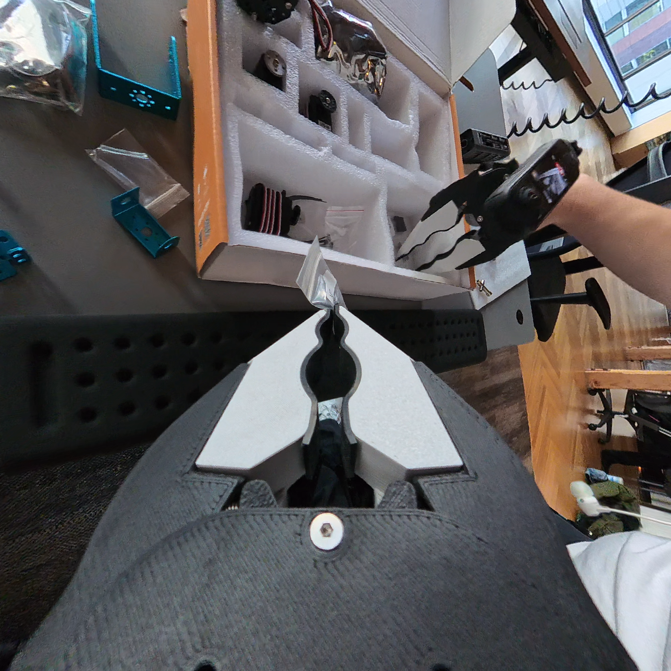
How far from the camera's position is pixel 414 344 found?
15.61 inches

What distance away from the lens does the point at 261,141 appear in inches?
9.46

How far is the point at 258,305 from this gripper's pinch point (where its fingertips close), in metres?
0.157

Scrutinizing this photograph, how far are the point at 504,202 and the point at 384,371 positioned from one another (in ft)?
0.675

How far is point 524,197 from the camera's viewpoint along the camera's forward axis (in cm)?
21.9

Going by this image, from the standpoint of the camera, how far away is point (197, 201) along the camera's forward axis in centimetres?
24.3

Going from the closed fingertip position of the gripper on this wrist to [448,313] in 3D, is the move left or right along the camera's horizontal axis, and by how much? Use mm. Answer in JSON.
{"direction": "right", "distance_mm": 183}

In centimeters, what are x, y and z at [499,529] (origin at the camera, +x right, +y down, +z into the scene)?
(3.1, 3.7, 5.4)

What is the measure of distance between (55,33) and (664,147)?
1.742m

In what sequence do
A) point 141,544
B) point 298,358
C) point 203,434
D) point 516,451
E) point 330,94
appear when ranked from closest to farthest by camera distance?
point 141,544
point 203,434
point 298,358
point 330,94
point 516,451

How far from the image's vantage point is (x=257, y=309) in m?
0.286

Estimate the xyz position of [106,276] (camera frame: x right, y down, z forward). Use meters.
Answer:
(-0.178, -0.046, 0.218)

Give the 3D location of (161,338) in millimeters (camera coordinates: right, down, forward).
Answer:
(-135, 3, 219)

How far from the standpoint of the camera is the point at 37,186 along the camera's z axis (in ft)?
0.658

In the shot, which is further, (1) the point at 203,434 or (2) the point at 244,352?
(2) the point at 244,352

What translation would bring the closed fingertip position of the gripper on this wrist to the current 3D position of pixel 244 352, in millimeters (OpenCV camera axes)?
(-82, 30, 103)

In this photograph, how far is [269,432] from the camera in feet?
0.237

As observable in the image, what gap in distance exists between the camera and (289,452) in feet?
0.225

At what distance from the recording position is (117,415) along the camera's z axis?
0.649ft

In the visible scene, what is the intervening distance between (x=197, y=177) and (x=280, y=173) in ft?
0.262

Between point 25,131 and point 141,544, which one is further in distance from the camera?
point 25,131

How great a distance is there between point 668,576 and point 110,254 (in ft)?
1.844

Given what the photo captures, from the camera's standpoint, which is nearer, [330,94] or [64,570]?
[330,94]

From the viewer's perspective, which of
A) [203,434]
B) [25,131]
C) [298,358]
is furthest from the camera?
[25,131]

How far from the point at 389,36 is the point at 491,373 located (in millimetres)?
2035

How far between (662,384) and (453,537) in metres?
4.217

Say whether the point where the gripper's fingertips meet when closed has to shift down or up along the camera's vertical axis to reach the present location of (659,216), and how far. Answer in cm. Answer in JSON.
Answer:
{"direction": "up", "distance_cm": 11.8}
